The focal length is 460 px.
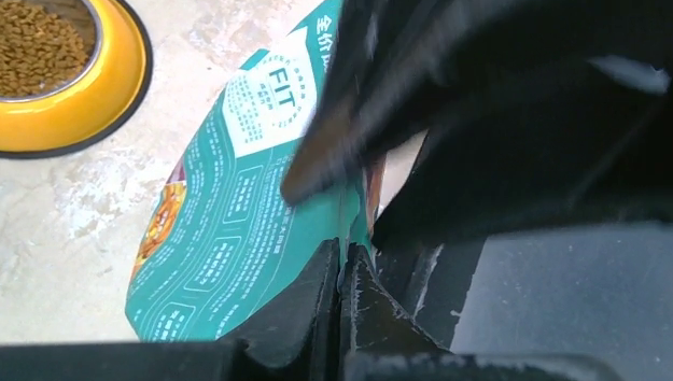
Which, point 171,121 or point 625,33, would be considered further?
point 171,121

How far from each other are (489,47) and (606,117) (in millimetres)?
44

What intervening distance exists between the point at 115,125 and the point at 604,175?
47.2 centimetres

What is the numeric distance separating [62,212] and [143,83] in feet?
0.49

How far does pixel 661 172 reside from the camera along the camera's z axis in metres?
0.08

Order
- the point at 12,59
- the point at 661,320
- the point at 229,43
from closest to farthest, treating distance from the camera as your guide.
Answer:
the point at 12,59 < the point at 229,43 < the point at 661,320

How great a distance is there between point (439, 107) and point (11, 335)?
1.486 feet

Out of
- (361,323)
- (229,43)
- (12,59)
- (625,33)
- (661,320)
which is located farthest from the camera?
(661,320)

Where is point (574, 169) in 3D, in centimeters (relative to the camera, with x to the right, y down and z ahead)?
(5.3, -0.5, 9.8)

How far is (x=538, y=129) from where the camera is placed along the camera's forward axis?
10.8cm

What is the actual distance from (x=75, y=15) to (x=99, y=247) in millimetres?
233

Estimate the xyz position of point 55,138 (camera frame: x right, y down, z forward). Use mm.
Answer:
(-260, -49, 443)

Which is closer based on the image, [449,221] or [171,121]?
[449,221]

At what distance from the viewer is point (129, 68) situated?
47.5 cm

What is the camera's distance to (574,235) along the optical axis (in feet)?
1.86

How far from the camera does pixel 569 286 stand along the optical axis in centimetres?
54.6

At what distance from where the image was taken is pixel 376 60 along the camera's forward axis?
0.10 metres

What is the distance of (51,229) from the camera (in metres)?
0.43

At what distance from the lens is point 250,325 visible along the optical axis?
8.5 centimetres

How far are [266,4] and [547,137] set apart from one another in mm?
516

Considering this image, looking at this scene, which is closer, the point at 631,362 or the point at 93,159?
the point at 93,159

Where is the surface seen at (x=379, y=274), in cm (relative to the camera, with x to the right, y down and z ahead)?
(4.7, 9.0, 49.7)

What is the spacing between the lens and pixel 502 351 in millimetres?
503
